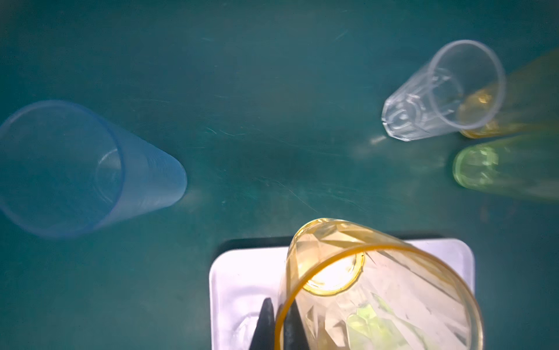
**Question:** What depth does the camera see the point at (176, 40) at?
**Answer:** Approximately 0.257 m

**Question:** depth of the point at (167, 208)
**Answer:** Approximately 0.261 m

**Question:** Where along the depth axis is the point at (244, 175), counting from the camera?
**Answer:** Approximately 0.269 m

**Question:** Compute the depth of the point at (210, 318) in camera coordinates.
**Answer:** Approximately 0.263 m

**Question:** Need depth of the point at (103, 77) from the camera.
**Answer:** Approximately 0.250 m

